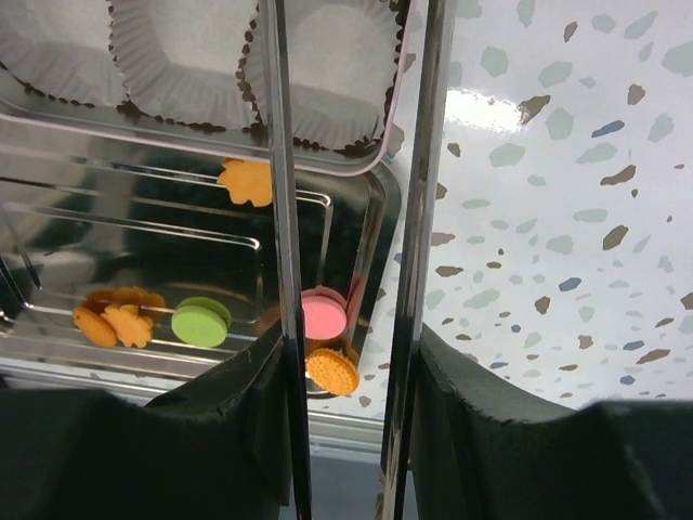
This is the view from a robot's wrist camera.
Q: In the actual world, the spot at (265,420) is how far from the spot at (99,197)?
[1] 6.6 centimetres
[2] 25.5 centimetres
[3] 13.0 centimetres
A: [2]
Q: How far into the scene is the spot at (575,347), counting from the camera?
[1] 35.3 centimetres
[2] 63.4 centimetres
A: [1]
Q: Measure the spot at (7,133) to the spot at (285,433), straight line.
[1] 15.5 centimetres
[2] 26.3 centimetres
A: [2]
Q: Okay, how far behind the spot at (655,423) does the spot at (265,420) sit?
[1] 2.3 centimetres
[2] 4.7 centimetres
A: [2]
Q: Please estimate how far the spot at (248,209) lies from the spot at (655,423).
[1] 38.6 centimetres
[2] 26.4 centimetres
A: [2]
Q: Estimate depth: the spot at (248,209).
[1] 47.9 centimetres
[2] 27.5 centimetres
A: [2]
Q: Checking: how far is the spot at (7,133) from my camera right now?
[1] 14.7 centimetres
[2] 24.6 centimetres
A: [2]
